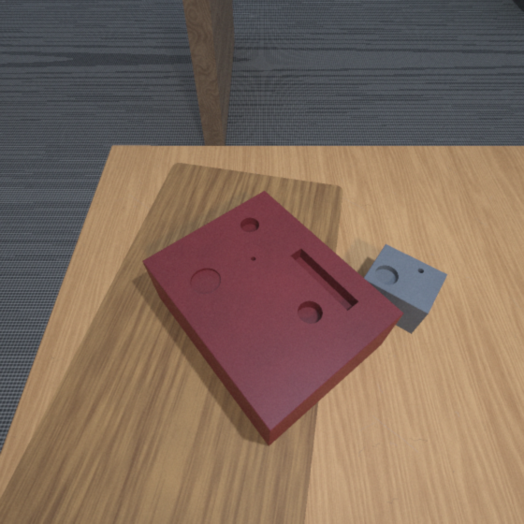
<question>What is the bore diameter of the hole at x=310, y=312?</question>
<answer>2 centimetres</answer>
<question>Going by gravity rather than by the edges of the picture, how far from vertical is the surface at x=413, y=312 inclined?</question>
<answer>1°</answer>
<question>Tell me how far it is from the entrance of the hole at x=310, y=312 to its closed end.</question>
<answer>1 centimetre</answer>
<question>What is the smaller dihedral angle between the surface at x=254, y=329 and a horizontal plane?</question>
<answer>0°</answer>
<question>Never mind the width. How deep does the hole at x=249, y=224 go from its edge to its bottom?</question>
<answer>1 centimetre</answer>
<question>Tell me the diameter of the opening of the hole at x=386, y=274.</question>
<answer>2 centimetres</answer>
